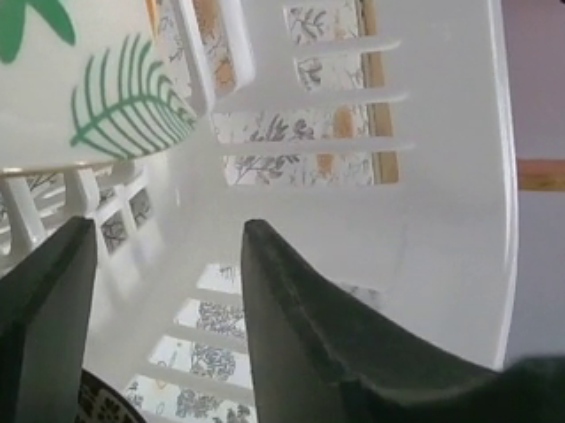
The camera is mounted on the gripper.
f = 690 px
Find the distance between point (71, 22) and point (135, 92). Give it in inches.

0.6 in

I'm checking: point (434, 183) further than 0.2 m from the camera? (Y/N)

Y

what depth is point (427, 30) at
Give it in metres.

0.250 m

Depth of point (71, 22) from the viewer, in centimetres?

8.1 cm

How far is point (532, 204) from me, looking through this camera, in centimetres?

82.0 cm

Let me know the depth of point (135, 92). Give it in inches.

3.7 in

